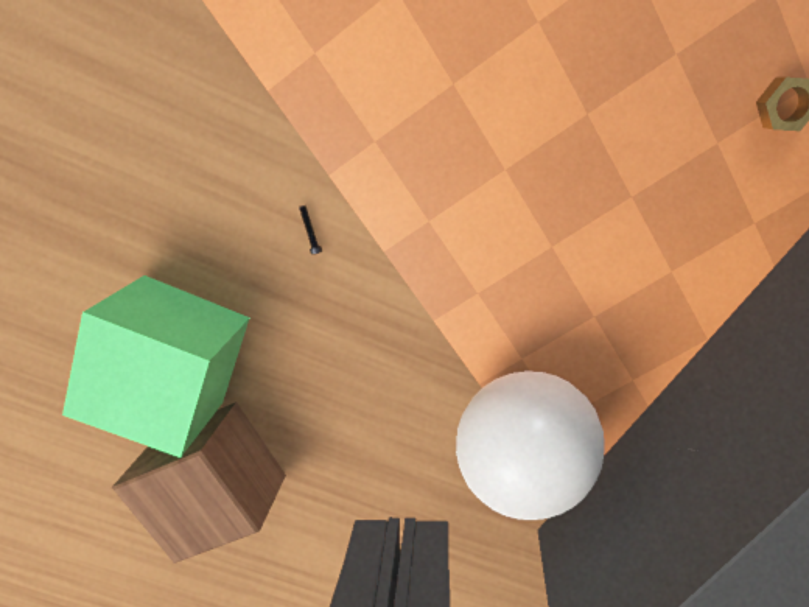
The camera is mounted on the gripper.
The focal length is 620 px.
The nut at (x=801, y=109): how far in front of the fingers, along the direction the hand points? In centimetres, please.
Estimated 13 cm.
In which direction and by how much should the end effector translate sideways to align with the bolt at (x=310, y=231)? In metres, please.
That's 0.04 m left.
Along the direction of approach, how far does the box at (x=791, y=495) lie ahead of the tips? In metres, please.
The box at (x=791, y=495) is 0.04 m ahead.
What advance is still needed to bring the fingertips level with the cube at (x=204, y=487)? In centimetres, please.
Around 10 cm forward.
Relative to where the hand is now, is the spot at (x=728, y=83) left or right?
The answer is right.
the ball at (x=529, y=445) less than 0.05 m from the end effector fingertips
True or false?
false
